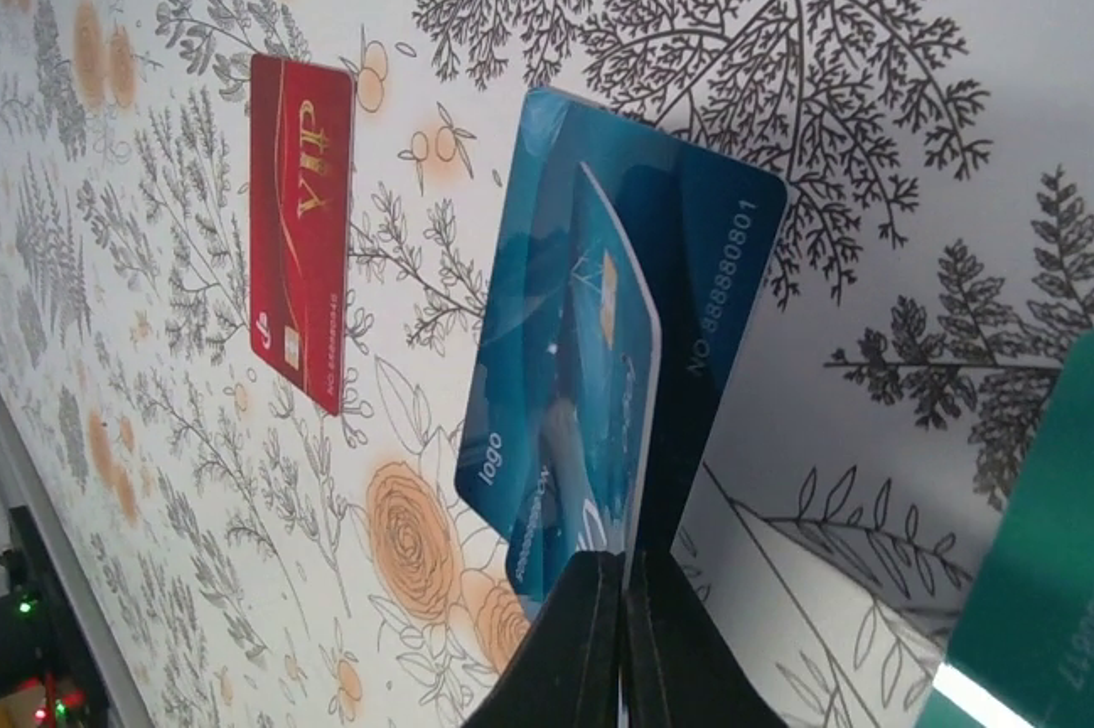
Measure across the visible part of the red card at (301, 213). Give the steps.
True size ≈ 8.5 cm
Edges: (301, 63), (301, 390)
Size in the image = 390 - 63 = 327 px
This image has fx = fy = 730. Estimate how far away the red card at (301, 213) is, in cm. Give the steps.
Depth = focal length × true size / size in the image = 730 × 8.5 / 327 = 19.0 cm
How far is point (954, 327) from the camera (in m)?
0.08
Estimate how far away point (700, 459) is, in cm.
10.9
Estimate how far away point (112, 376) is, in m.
0.33
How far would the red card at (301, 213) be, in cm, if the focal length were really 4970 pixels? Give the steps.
Depth = focal length × true size / size in the image = 4970 × 8.5 / 327 = 129.2 cm
